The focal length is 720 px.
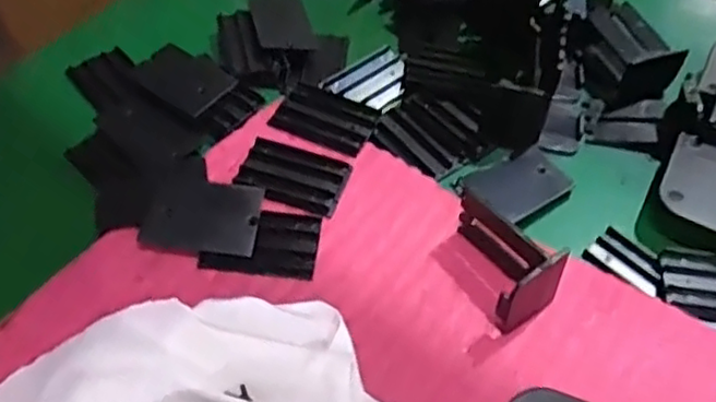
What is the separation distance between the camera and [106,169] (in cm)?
37.3

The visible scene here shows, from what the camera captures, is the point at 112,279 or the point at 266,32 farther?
the point at 266,32

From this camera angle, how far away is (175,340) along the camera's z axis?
308 millimetres

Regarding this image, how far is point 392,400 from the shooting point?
1.000 feet

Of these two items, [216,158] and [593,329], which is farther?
[216,158]

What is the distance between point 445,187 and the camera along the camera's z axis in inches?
14.81

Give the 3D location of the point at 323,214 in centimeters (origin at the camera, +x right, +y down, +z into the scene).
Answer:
(-1.7, 0.7, 36.1)

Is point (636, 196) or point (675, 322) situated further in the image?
point (636, 196)

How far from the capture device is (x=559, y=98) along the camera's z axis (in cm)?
42.5

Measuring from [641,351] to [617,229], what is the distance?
0.073 metres

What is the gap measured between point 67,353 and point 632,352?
24.4cm

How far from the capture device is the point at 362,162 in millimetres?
382

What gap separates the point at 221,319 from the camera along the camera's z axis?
12.26 inches

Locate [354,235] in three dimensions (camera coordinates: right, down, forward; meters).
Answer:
(-0.002, 0.017, 0.356)

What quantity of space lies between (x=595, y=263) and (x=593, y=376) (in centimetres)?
6.3

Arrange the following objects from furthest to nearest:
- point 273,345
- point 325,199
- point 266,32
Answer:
point 266,32
point 325,199
point 273,345

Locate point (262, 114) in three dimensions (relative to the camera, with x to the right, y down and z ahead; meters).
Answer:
(-0.053, -0.048, 0.399)

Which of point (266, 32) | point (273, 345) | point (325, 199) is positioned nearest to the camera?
point (273, 345)

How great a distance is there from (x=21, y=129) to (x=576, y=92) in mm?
350

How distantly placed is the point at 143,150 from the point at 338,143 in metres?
0.103

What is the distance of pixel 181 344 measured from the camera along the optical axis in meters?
0.307

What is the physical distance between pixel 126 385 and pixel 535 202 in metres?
0.216

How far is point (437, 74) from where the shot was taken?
436 millimetres
